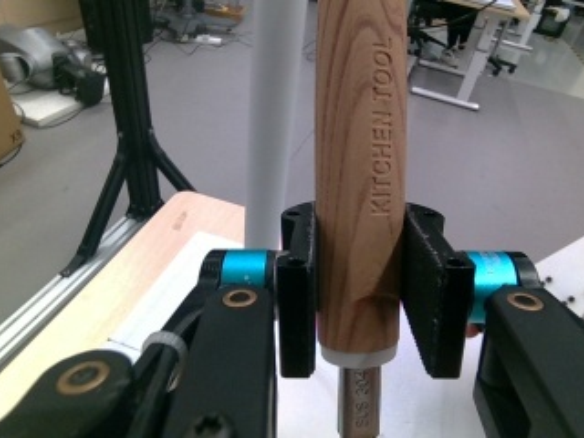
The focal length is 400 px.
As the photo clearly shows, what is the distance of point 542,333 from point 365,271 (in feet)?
0.125

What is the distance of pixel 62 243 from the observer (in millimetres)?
1357

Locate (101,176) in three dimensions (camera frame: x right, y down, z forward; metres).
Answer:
(-0.762, -0.173, 1.649)

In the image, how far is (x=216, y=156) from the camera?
1.830m

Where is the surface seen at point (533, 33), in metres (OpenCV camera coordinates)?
(3.102, -2.380, 4.822)

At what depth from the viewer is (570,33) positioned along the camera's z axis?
497.7 centimetres

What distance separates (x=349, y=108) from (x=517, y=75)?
4077 mm

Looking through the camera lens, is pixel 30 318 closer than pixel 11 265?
Yes

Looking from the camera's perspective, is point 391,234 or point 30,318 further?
point 30,318

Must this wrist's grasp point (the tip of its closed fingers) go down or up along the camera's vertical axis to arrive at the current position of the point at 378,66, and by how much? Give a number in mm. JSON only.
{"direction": "up", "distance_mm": 40}

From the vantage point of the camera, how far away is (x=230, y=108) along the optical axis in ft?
7.211

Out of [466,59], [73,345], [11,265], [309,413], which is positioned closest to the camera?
[309,413]

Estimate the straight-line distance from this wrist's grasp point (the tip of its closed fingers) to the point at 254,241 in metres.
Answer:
0.103

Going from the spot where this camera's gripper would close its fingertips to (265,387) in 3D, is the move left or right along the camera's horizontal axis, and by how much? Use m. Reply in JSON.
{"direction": "left", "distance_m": 0.022}

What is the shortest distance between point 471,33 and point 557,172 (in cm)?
133.9

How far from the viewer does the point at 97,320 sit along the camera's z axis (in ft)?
1.565

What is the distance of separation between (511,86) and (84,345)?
11.819 feet

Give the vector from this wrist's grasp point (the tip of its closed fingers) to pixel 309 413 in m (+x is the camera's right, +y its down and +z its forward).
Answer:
(0.000, 0.186, 0.281)

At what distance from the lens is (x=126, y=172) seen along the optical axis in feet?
4.318

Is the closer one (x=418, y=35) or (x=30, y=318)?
(x=30, y=318)

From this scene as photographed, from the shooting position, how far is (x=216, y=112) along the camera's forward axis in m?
2.153

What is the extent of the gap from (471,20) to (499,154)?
5.011 ft

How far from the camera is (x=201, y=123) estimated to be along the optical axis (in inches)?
80.40

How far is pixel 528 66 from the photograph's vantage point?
3.652 m

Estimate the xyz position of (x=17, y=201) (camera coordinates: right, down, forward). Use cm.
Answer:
(-97.3, -6.2, 147.8)

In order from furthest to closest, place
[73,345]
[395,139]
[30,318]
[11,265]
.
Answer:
[11,265] > [30,318] > [73,345] > [395,139]

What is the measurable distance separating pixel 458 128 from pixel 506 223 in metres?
0.902
